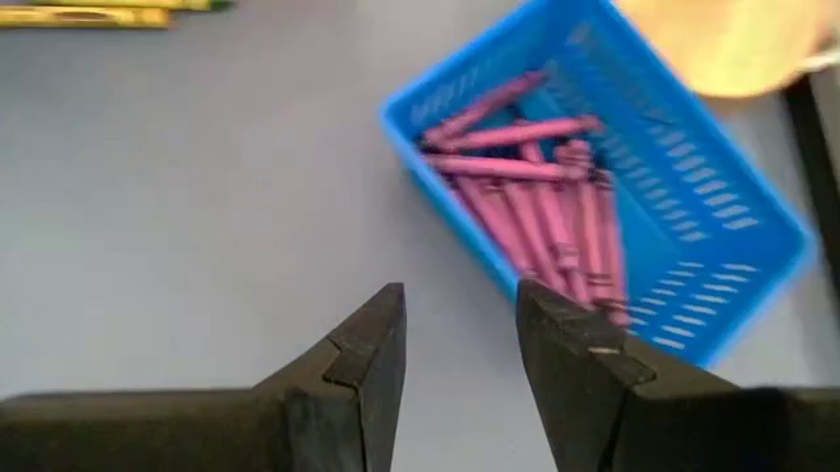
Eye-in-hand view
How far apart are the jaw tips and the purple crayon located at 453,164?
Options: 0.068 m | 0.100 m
0.100 m
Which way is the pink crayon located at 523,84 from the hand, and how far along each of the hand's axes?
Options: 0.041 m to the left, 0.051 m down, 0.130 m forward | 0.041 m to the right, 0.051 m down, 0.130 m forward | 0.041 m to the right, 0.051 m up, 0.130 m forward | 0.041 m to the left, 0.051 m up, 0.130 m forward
0.041 m to the right, 0.051 m up, 0.130 m forward
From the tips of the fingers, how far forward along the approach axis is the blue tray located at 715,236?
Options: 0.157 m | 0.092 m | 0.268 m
0.092 m
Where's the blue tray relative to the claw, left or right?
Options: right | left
right
